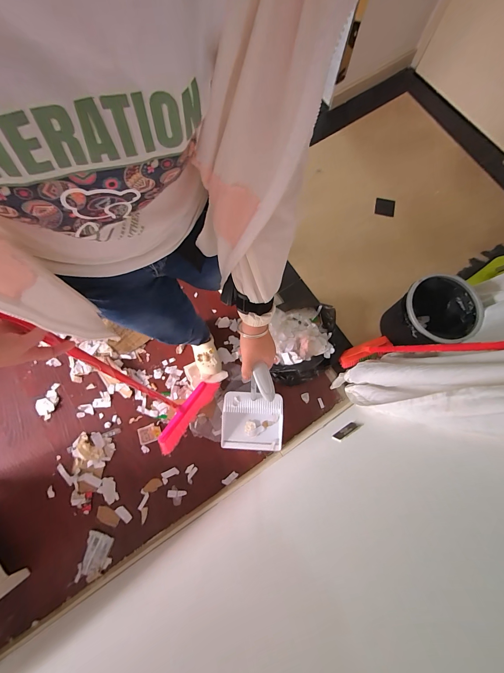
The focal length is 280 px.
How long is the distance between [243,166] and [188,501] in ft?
3.93

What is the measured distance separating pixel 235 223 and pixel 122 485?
3.910ft

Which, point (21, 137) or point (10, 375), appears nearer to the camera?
point (21, 137)

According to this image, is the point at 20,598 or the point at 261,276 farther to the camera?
the point at 20,598

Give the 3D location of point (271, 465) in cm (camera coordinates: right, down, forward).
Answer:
(7.8, 50.3, 109.0)

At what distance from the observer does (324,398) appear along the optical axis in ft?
4.00

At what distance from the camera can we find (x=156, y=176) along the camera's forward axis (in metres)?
0.23

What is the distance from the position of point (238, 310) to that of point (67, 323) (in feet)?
0.81

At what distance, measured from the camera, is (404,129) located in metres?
1.56

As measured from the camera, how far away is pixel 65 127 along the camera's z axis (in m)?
0.18

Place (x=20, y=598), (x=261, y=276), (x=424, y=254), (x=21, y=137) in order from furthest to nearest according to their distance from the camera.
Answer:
(x=424, y=254) → (x=20, y=598) → (x=261, y=276) → (x=21, y=137)

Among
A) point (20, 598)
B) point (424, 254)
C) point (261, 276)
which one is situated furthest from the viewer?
point (424, 254)

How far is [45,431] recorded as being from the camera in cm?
118.2

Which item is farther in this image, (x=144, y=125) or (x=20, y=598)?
(x=20, y=598)

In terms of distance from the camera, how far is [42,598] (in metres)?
1.02

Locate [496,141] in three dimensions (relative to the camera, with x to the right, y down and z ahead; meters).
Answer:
(1.327, -1.058, 1.513)

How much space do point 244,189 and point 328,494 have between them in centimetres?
88.7

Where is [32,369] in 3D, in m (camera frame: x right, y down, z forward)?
(-0.964, 0.143, 1.221)

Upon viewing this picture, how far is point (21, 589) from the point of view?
101.8cm

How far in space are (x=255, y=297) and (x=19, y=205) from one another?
0.29 metres

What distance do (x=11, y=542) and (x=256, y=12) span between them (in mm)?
1573

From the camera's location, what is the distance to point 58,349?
48.4cm

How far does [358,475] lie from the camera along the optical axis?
0.80 m
